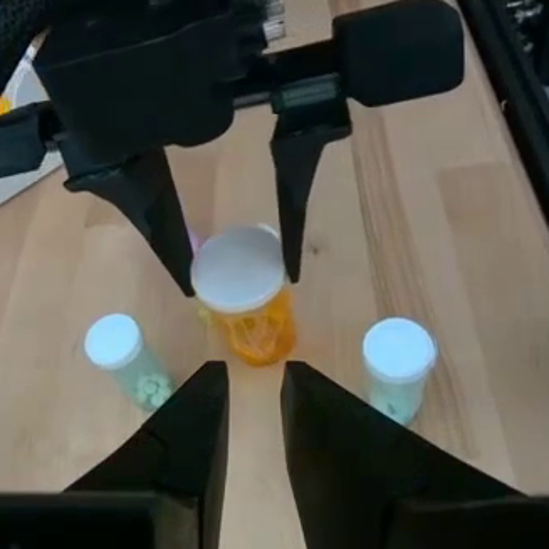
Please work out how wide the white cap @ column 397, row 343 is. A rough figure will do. approximately 27 mm
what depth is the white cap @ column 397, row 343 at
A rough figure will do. approximately 215 mm
